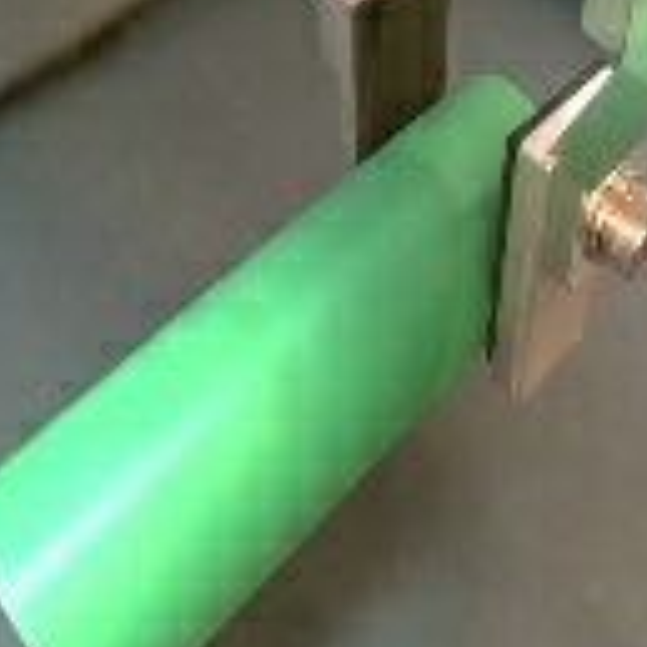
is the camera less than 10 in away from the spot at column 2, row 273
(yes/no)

yes

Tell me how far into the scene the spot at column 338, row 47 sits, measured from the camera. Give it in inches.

6.1 in

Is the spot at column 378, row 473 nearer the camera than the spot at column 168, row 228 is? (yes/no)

yes

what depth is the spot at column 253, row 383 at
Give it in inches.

5.0 in

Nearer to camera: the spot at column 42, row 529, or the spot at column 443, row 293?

the spot at column 42, row 529

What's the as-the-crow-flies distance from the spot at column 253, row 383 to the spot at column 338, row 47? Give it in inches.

2.2 in

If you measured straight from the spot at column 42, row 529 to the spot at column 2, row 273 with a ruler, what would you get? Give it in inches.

3.9 in

